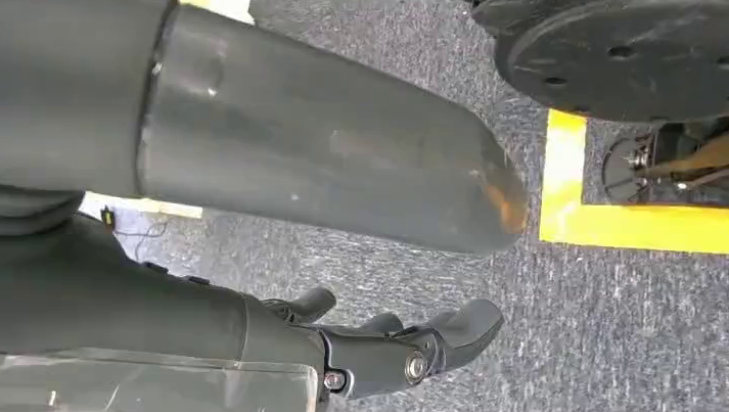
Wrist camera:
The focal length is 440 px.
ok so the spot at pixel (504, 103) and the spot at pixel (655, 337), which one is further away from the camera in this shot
the spot at pixel (504, 103)
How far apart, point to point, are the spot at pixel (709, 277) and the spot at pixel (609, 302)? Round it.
5 inches
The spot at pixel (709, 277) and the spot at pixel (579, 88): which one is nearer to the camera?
the spot at pixel (579, 88)
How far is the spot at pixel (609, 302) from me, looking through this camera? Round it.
24 inches
